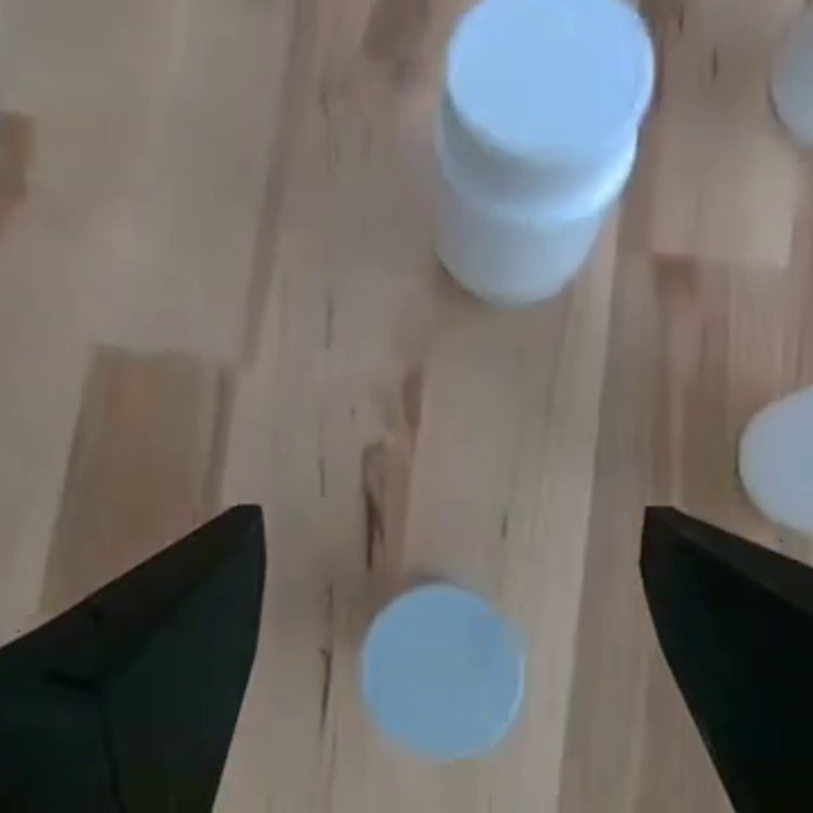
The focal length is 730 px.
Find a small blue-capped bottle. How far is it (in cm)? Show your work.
Location: (441, 669)
Edges: (442, 581), (442, 759)
Size in pixels = 759 - 581 = 178 px
True size ≈ 2.7 cm
Distance = focal length · true size / size in pixels = 730 · 2.7 / 178 = 11.1 cm
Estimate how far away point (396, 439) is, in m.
0.180
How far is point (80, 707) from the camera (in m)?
0.056
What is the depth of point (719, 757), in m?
0.086
